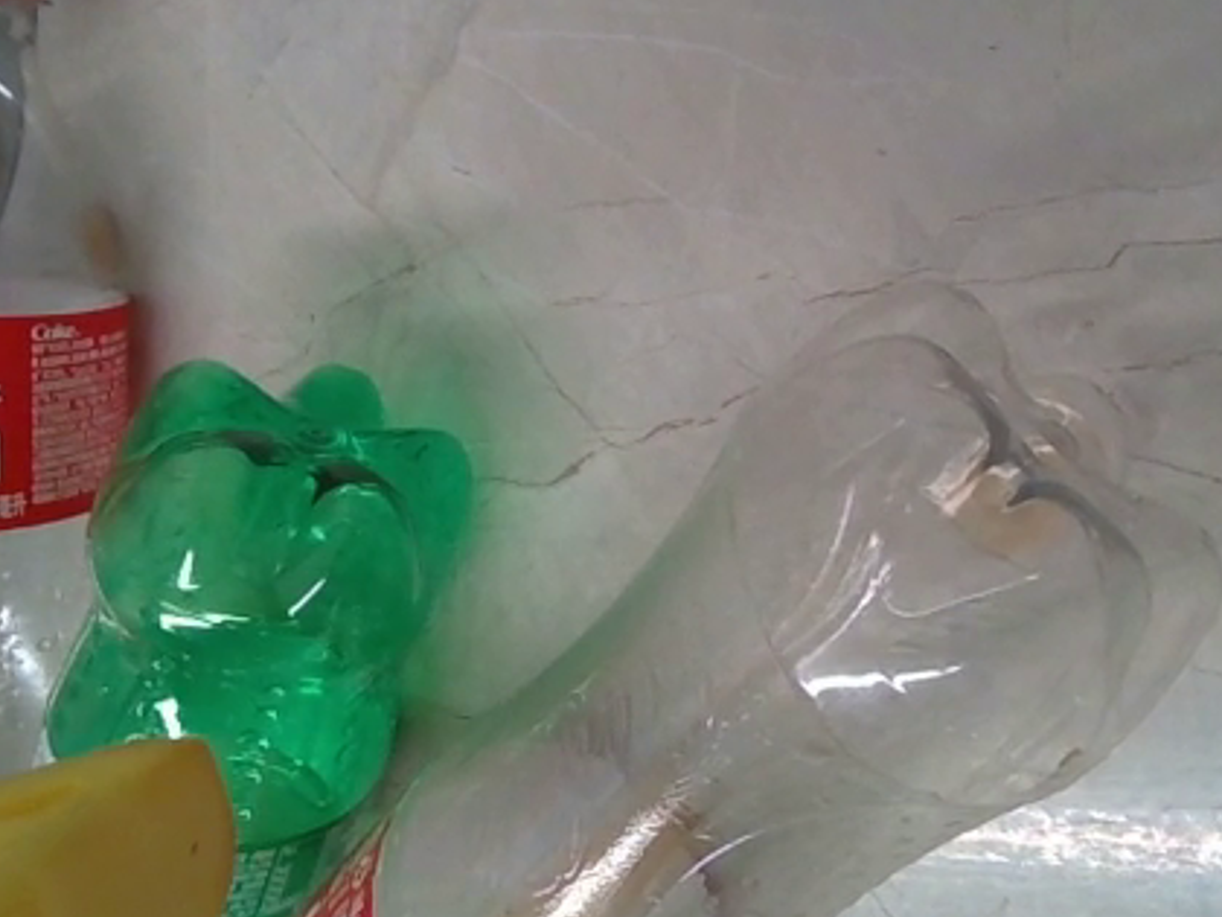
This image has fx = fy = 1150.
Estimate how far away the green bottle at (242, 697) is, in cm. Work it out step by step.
Actual size ≈ 5.6 cm
Edges: (83, 641), (387, 748)
Size in the image = √((387 − 83)² + (748 − 641)²) = 322 px
Depth = focal length × actual size ÷ size in the image = 1150 × 5.6 ÷ 322 = 20.0 cm
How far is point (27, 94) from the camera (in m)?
0.258
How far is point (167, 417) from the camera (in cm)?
19.4
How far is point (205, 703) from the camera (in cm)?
18.8
